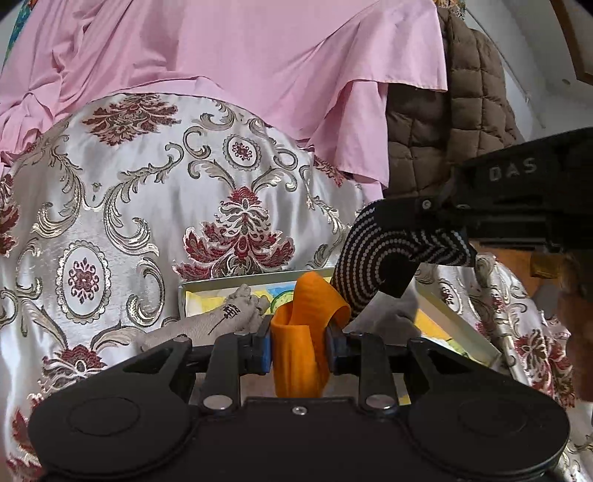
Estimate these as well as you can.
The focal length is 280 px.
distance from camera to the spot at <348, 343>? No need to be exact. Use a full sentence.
The spot at <348, 343> has a depth from the camera of 11 cm.

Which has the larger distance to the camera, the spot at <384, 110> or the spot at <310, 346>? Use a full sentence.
In this photo, of the spot at <384, 110> and the spot at <310, 346>, the more distant one is the spot at <384, 110>.

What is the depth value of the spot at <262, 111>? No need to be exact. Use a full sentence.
The distance between the lens and the spot at <262, 111> is 69 cm.

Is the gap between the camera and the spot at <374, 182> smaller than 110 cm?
yes

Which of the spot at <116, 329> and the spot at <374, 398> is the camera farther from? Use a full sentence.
In this photo, of the spot at <116, 329> and the spot at <374, 398>, the more distant one is the spot at <116, 329>.

